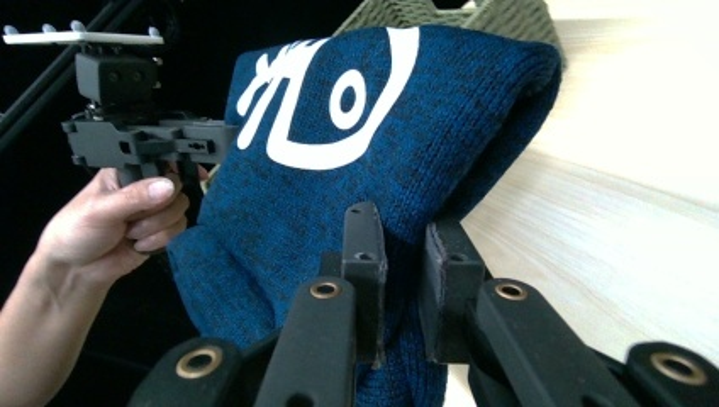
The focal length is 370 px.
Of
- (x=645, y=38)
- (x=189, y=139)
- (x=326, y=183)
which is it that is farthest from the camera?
(x=645, y=38)

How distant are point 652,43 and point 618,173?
0.488 ft

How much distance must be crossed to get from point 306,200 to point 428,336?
91mm

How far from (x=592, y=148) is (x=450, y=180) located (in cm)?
28.3

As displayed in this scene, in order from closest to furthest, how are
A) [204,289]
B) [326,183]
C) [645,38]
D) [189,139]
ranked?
[326,183], [204,289], [189,139], [645,38]

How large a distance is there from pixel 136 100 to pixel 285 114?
16.4 centimetres

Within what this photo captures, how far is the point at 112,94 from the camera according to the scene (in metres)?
0.260

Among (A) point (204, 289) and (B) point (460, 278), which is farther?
(A) point (204, 289)

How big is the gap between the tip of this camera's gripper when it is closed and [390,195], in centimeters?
1.7

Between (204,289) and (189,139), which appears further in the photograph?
(189,139)

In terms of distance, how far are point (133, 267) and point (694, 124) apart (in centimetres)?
44.7

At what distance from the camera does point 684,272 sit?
22.5 centimetres

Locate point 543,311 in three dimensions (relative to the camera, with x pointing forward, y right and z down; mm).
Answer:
(63, 32, 19)

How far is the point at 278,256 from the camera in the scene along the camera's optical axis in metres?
0.165

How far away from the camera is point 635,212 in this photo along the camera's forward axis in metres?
0.262

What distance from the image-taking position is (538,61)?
85 millimetres

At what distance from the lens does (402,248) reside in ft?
0.312

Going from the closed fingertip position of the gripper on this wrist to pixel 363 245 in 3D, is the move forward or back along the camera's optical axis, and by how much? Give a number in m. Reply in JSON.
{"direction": "back", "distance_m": 0.032}

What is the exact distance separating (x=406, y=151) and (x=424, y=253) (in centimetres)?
2.7

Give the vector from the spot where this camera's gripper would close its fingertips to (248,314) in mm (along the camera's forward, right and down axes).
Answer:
(48, -57, 42)

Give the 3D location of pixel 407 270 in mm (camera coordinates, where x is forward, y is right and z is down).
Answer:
(96, 13, 18)

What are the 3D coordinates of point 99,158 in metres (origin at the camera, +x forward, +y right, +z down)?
(0.242, -0.172, -0.030)

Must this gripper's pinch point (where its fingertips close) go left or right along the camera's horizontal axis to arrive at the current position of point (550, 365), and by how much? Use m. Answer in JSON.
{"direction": "right", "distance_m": 0.017}

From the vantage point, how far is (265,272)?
0.170 meters

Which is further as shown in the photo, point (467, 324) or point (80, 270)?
point (80, 270)

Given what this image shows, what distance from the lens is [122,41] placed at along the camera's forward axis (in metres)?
0.277

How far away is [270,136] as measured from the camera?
0.629 ft
